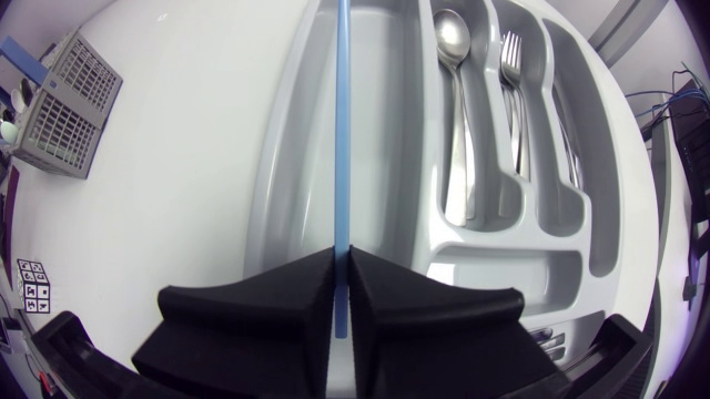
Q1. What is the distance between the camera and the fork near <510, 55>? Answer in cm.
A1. 18.8cm.

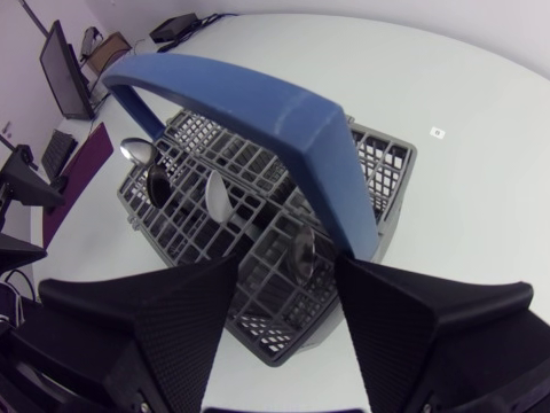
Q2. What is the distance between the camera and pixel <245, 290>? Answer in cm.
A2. 13.6cm.

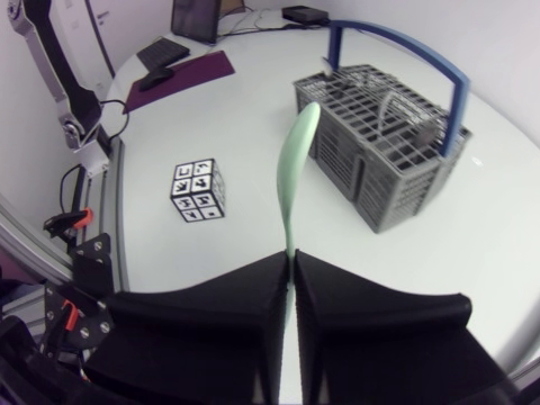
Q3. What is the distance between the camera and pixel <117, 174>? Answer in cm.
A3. 42.4cm.

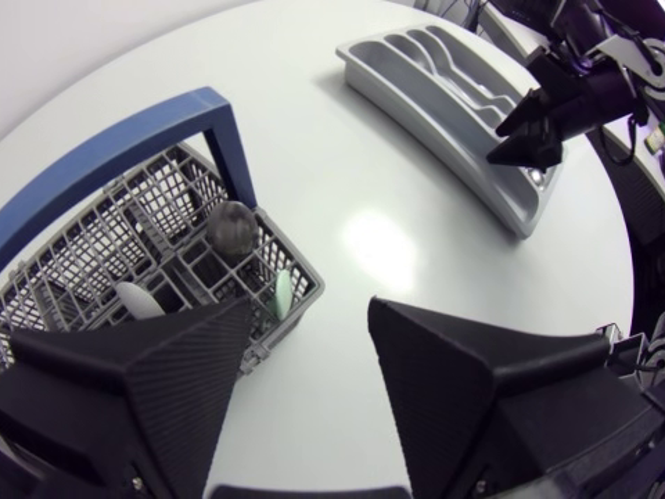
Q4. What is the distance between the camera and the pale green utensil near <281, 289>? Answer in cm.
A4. 14.2cm.

